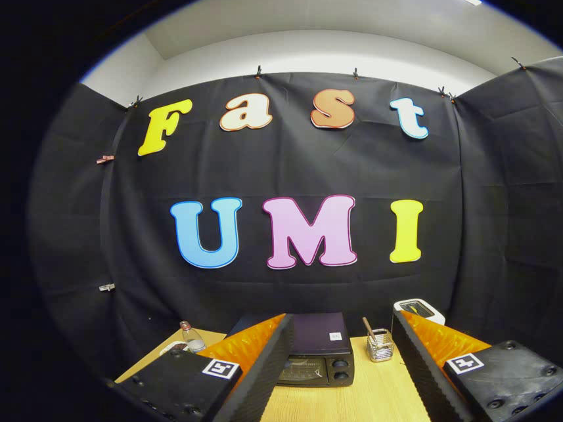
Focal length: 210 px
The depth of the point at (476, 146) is 74.6 centimeters.
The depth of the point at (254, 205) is 86.6 centimeters.
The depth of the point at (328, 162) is 85.9 centimeters.
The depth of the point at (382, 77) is 93.0 centimeters.
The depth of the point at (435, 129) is 83.9 centimeters.
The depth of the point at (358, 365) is 48.0 centimeters.
